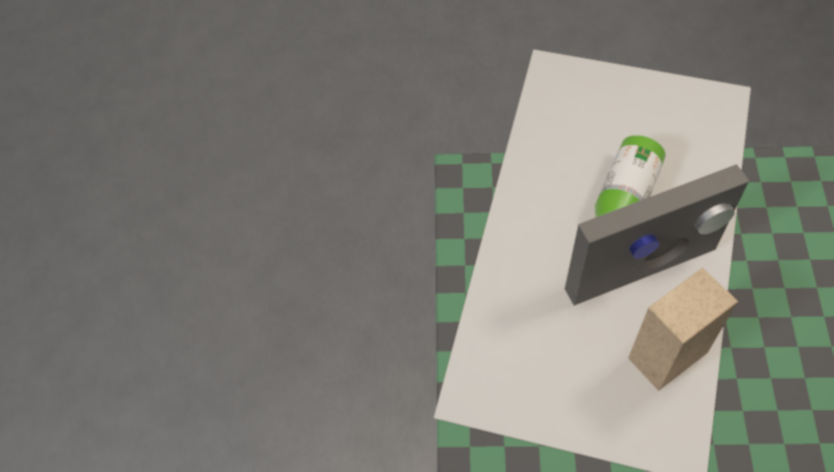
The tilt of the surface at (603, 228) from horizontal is 0°.
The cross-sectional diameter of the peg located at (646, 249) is 3 centimetres.
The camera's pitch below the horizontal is 59°.
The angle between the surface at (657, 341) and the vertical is 0°.
